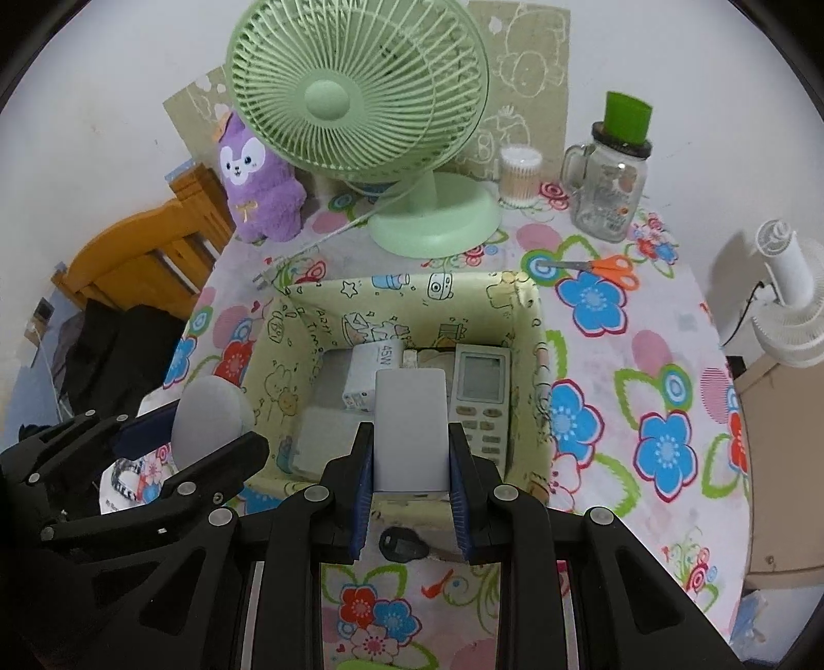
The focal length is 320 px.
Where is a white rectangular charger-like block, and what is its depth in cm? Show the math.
Location: (410, 399)
Opposite edges: (374, 431), (447, 431)
Size in the image = 447 - 374 = 73 px
Real size ≈ 2.5 cm
Depth = focal length × real size / size in the image = 320 × 2.5 / 73 = 11.0 cm
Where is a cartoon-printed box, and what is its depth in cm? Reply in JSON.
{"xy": [442, 308], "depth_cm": 22.7}
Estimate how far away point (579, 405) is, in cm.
24.4
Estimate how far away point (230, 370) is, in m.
0.33
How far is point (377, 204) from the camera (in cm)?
40.0
